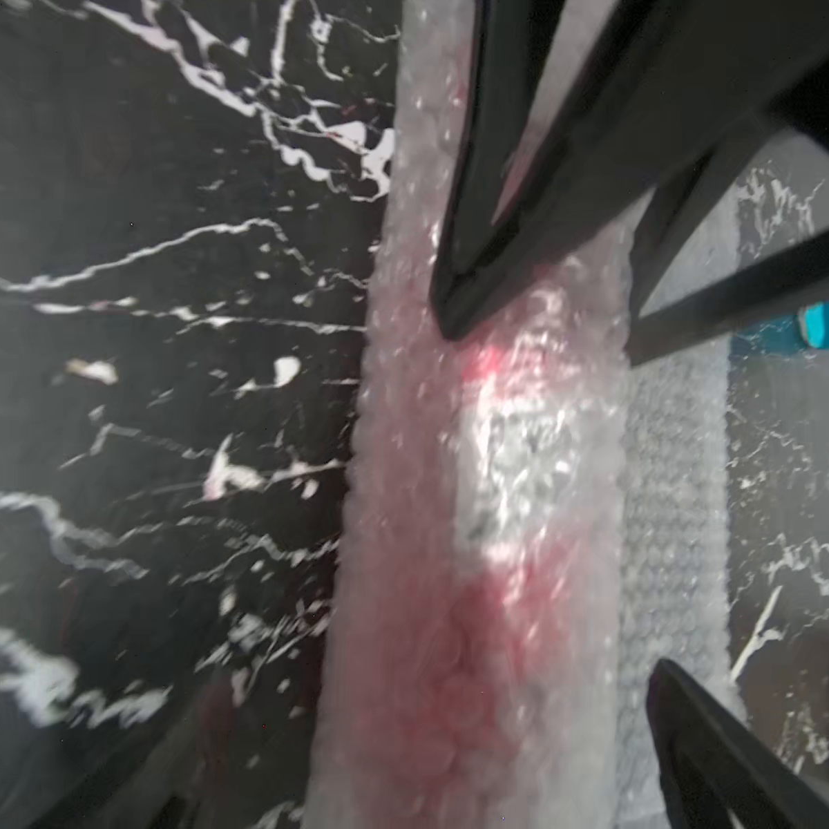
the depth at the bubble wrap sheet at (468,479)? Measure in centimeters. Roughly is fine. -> 10cm
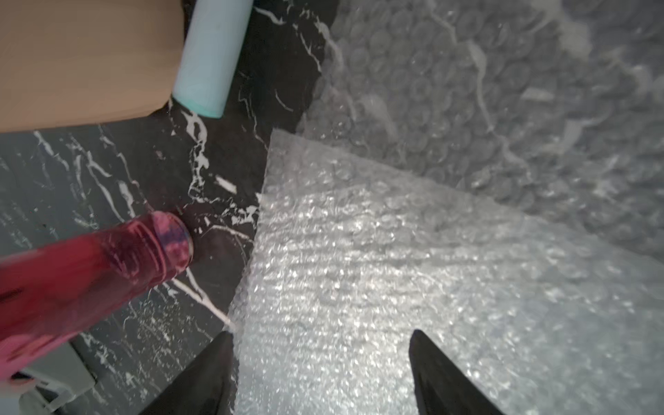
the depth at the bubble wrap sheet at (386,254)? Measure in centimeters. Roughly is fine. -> 14cm
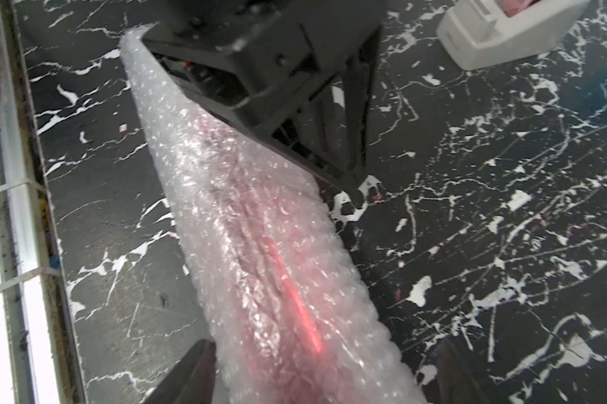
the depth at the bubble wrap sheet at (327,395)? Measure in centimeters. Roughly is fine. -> 15cm
